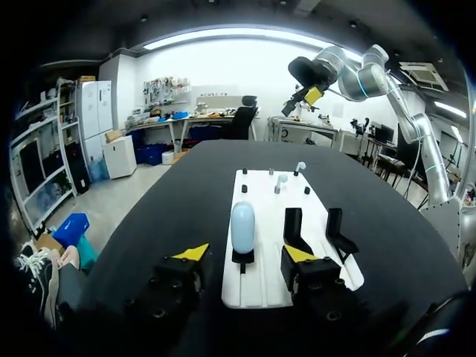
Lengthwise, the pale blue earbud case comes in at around 5.1 cm.
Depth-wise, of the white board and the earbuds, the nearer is the white board.
